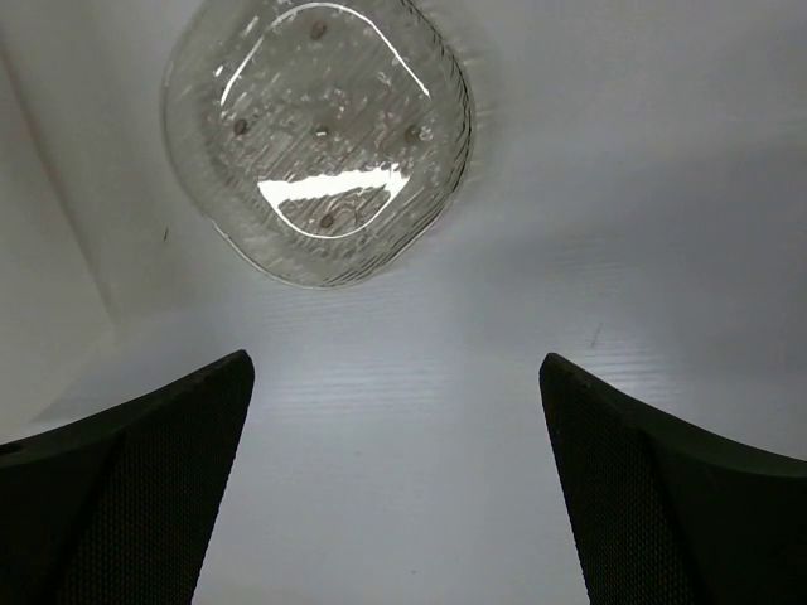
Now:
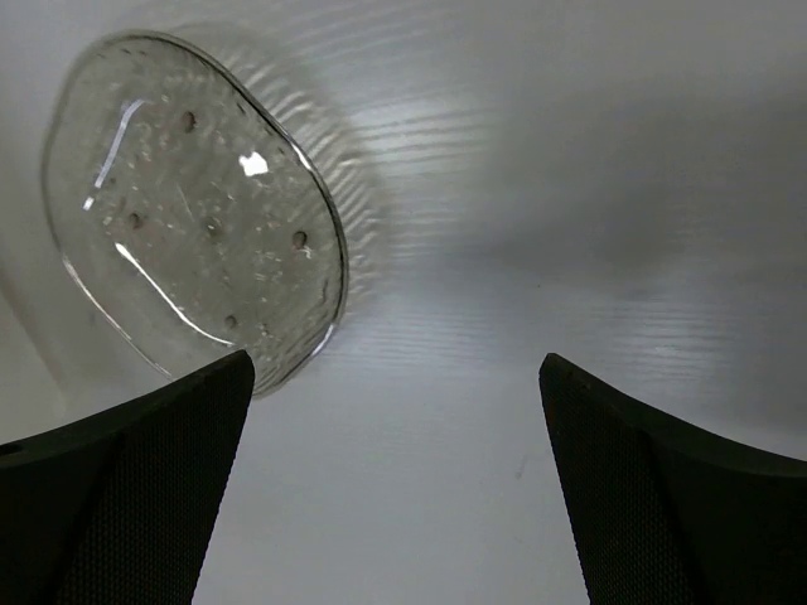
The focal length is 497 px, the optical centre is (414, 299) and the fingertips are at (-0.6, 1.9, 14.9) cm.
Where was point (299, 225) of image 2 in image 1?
[417, 118]
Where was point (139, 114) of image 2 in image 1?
[267, 27]
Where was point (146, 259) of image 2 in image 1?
[247, 164]
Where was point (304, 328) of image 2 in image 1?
[404, 222]
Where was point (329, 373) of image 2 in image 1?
[420, 265]
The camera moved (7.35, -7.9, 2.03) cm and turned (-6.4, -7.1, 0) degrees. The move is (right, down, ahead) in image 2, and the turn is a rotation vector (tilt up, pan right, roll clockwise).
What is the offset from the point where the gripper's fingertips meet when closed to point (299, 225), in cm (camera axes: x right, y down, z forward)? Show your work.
Match in image 1: (417, 118)
Lens distortion: small
Corrected for the turn = (417, 118) rotated by (6.4, 7.1, 0) degrees = (481, 50)
Shift in x = 481 - 299 = 182 px
Pixels from centre = 481 - 414 = 67 px
Depth = (focal length · move right - pixels from centre · move ahead) / shift = (497 · 7.35 - 67 · 2.03) / 182 = (3652.95 - 136.01) / 182 = 3516.94 / 182 = 19.3 cm
Right of the camera = (x - centre x) · depth / focal length = (299 - 414) · 19.3 / 497 = -4.5 cm
Down from the camera = (y - centre y) · depth / focal length = (225 - 299) · 19.3 / 497 = -2.9 cm
From the fingertips = (right, down, depth) - fingertips = (-4.5, -2.9, 19.3) - (-0.6, 1.9, 14.9) = (-3.9, -4.8, 4.4) cm
Is that point where the fingertips would close? no
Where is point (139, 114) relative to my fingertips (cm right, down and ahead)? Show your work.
Match in image 1: (267, 27)
Lens distortion: small
Corrected for the turn = (267, 27) rotated by (6.4, 7.1, 0) degrees = (324, -41)
Shift in x = 324 - 139 = 185 px
Pixels from centre = 324 - 414 = -90 px
Depth = (focal length · move right - pixels from centre · move ahead) / shift = (497 · 7.35 - (-90) · 2.03) / 185 = (3652.95 - (-182.7)) / 185 = 3835.65 / 185 = 20.7 cm
Right of the camera ≈ -11.6 cm
Down from the camera ≈ -7.8 cm
From the fingertips = (right, down, depth) - fingertips = (-11.6, -7.8, 20.7) - (-0.6, 1.9, 14.9) = (-11.0, -9.7, 5.8) cm
Is that point where the fingertips would close? no
